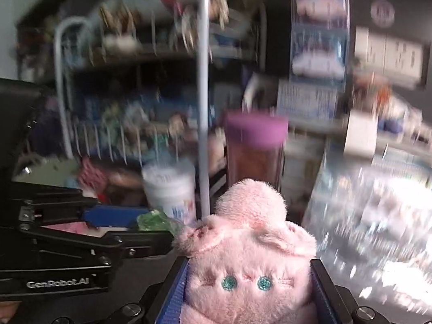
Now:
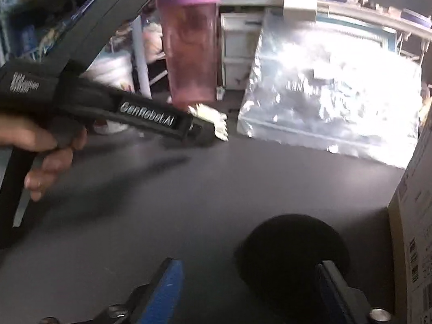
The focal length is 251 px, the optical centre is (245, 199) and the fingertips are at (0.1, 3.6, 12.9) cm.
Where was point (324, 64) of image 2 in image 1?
[372, 209]
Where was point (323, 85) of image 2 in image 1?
[368, 229]
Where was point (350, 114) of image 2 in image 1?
[386, 259]
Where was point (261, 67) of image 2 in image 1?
[316, 205]
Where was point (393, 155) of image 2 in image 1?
[419, 298]
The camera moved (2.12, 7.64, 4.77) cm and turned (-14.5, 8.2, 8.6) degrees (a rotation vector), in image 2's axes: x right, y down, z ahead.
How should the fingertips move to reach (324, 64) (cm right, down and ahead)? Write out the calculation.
Match in image 1: (372, 209)
Lens distortion: too large to triangulate
Depth by eye ≈ 26.2 cm
Right of the camera ≈ 9.7 cm
Down from the camera ≈ -16.4 cm
From the fingertips = (right, down, depth) − fingertips = (9.7, -16.4, 26.2) − (0.1, 3.6, 12.9) = (9.6, -20.0, 13.3) cm
Between the fingers? no
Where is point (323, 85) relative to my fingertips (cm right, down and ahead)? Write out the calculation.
Match in image 1: (368, 229)
Lens distortion: too large to triangulate
Depth by eye ≈ 26.4 cm
Right of the camera ≈ 9.3 cm
Down from the camera ≈ -13.4 cm
From the fingertips = (right, down, depth) − fingertips = (9.3, -13.4, 26.4) − (0.1, 3.6, 12.9) = (9.2, -17.0, 13.5) cm
Between the fingers? no
